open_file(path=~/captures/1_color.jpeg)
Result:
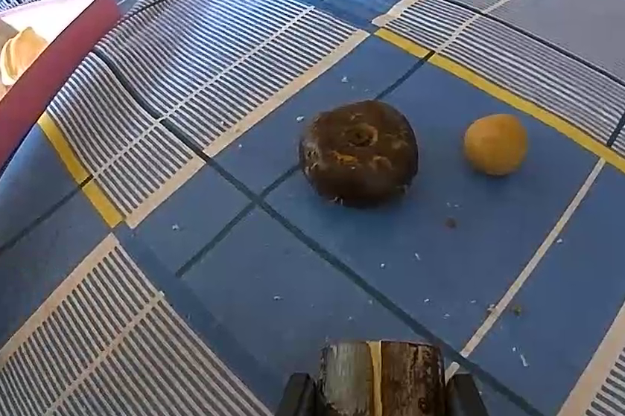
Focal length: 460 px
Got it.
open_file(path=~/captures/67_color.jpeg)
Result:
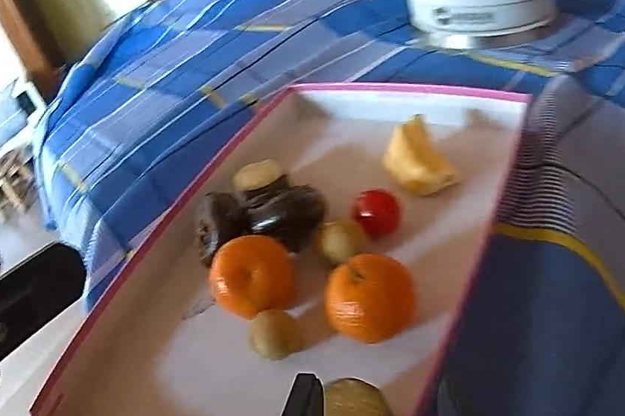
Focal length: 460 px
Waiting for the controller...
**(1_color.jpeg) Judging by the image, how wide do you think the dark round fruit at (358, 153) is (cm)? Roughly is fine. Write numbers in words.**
four centimetres

